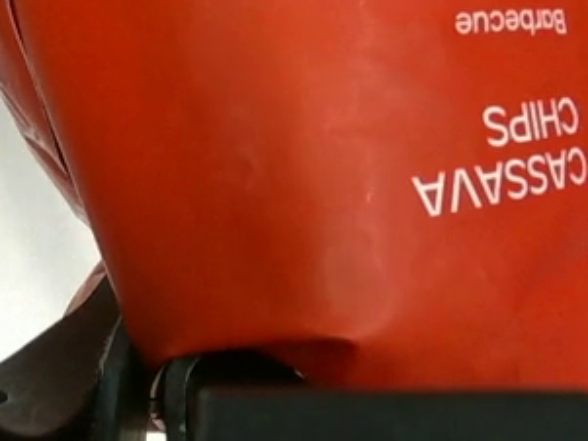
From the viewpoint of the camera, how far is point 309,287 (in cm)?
8.0

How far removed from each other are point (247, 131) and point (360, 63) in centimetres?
1.4

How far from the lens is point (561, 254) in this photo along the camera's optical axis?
8.8 centimetres

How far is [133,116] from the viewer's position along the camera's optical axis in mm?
85

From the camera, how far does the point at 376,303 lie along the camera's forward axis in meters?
0.079

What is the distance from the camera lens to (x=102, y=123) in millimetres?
87

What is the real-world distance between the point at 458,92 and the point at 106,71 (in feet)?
0.127

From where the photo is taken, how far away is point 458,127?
8.3 cm

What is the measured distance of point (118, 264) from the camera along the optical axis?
0.094m

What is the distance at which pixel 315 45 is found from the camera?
7.9 cm

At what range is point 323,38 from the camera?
0.079 metres

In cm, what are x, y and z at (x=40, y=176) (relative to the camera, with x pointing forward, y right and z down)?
(39.5, -13.5, -2.3)

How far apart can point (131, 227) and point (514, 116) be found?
0.045 meters

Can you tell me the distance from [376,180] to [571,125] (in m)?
0.025

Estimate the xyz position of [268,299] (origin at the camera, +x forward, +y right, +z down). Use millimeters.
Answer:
(83, -3, 8)

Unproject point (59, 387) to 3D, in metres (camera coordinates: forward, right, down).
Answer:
(0.077, -0.024, 0.017)
